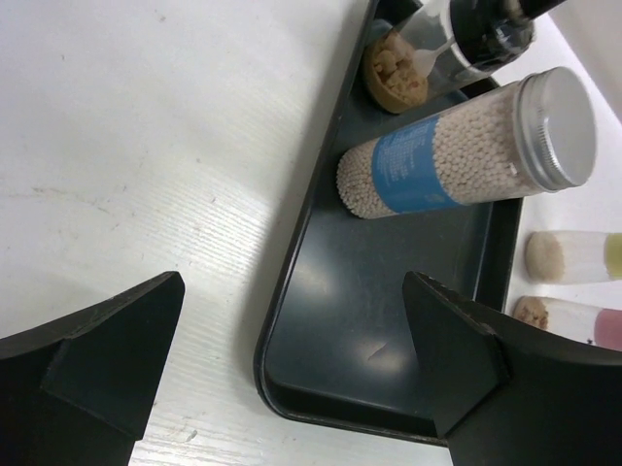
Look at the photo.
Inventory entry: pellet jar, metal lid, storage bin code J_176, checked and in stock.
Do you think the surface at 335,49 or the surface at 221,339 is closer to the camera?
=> The surface at 221,339
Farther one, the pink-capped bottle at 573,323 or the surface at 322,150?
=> The pink-capped bottle at 573,323
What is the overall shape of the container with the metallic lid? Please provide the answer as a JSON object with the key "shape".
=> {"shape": "cylindrical"}
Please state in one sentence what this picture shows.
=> The picture shows two dark gripper fingers above a pale surface, on which a black tray holds a jar of small beige pellets with a blue label and another clear container with brown contents, while two small containers lie to the right of the tray.
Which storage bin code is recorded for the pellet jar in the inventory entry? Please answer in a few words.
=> J_176
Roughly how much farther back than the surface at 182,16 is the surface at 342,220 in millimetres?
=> ~58 millimeters
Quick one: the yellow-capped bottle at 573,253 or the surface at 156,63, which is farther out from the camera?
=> The yellow-capped bottle at 573,253
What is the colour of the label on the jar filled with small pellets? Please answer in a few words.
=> Blue
